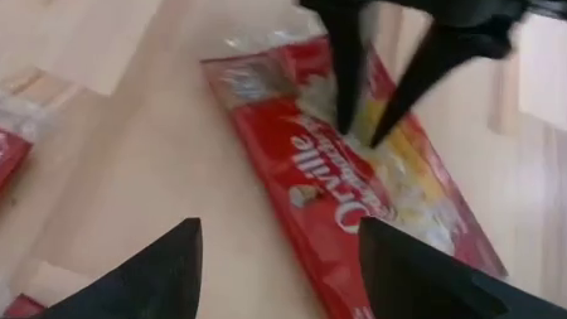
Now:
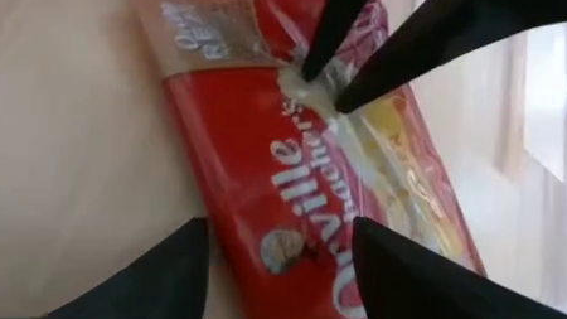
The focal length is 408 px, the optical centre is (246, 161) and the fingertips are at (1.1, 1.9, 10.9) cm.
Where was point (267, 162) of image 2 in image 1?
[289, 148]
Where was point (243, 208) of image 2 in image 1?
[277, 175]
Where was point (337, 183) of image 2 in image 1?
[337, 158]
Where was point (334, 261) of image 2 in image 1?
[336, 200]
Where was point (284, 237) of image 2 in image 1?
[303, 189]
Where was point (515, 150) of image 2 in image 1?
[511, 114]
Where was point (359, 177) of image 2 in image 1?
[354, 153]
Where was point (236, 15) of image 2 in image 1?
[267, 66]
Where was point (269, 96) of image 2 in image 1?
[289, 112]
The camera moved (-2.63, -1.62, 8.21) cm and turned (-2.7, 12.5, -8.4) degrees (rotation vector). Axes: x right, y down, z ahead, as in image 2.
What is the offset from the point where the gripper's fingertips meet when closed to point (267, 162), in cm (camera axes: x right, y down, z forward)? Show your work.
Same point in image 1: (289, 148)
Lens distortion: small
Without the rotation = (289, 148) rotated by (2.7, -12.5, 8.4) degrees = (203, 129)
Disparity in x = 203 − 267 = -64 px
Pixels from centre = 203 − 246 = -43 px
Depth = (focal length × move right − pixels from centre × move ahead) ÷ disparity = (408 × (-2.63) − (-43) × 8.21) ÷ (-64) = (-1073.04 − (-353.03)) ÷ (-64) = -720.01 ÷ (-64) = 11.3 cm
Right of the camera = (x − centre x) × depth ÷ focal length = (267 − 246) × 11.3 ÷ 408 = 0.6 cm
Down from the camera = (y − centre y) × depth ÷ focal length = (162 − 161) × 11.3 ÷ 408 = 0.0 cm
Offset = (right, down, depth) − fingertips = (0.6, 0.0, 11.3) − (1.1, 1.9, 10.9) = (-0.5, -1.9, 0.4) cm
Is that point where the fingertips would close? maybe
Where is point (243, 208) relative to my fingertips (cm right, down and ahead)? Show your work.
Same point in image 1: (277, 175)
Lens distortion: small
Without the rotation = (277, 175) rotated by (2.7, -12.5, 8.4) degrees = (187, 154)
Disparity in x = 187 − 243 = -56 px
Pixels from centre = 187 − 246 = -59 px
Depth = (focal length × move right − pixels from centre × move ahead) ÷ disparity = (408 × (-2.63) − (-59) × 8.21) ÷ (-56) = (-1073.04 − (-484.39)) ÷ (-56) = -588.65 ÷ (-56) = 10.5 cm
Right of the camera = (x − centre x) × depth ÷ focal length = (243 − 246) × 10.5 ÷ 408 = -0.1 cm
Down from the camera = (y − centre y) × depth ÷ focal length = (208 − 161) × 10.5 ÷ 408 = 1.2 cm
Offset = (right, down, depth) − fingertips = (-0.1, 1.2, 10.5) − (1.1, 1.9, 10.9) = (-1.2, -0.7, -0.4) cm
Is that point where the fingertips would close? yes
